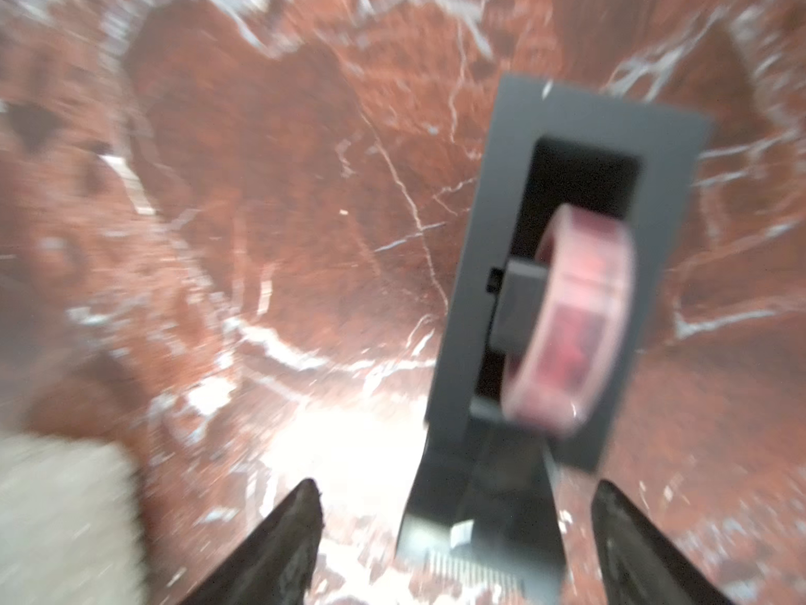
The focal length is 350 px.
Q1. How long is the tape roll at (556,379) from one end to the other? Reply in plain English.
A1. It comes to about 1.7in.

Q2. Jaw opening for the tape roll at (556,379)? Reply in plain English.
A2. Best guess: 0.6in.

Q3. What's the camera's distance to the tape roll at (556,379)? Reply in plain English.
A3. Maybe 2.7in.

